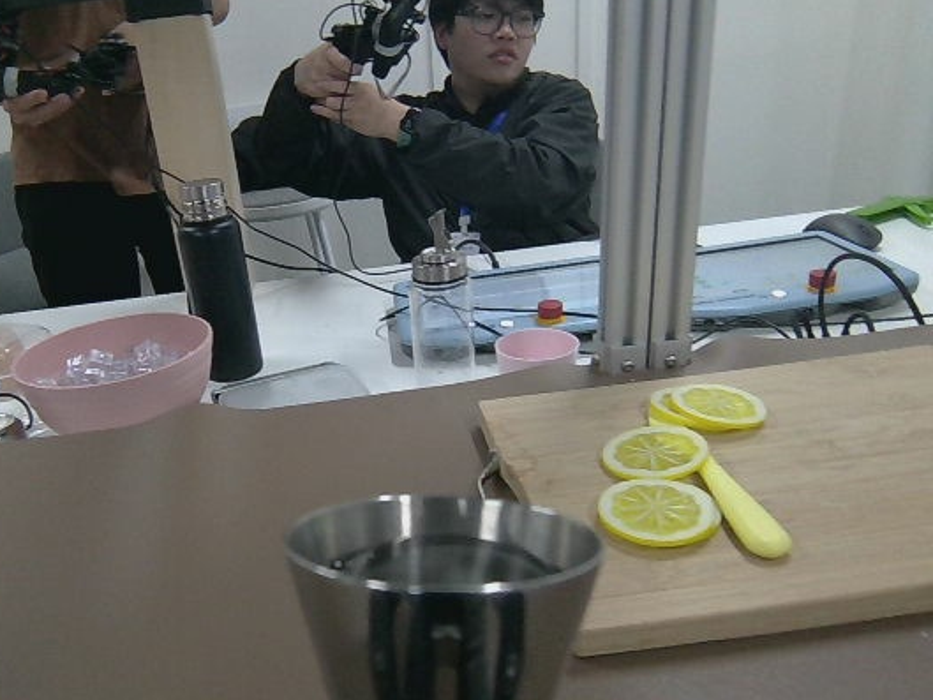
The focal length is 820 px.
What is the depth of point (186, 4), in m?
1.072
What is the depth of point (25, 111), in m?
1.332
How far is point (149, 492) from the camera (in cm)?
54.9
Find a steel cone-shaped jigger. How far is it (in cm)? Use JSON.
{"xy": [445, 603], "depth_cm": 16.3}
